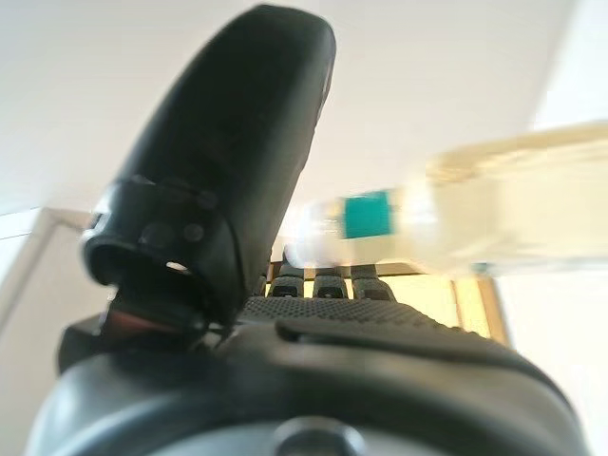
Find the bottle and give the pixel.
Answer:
(493, 205)

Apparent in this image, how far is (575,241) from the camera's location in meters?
0.10
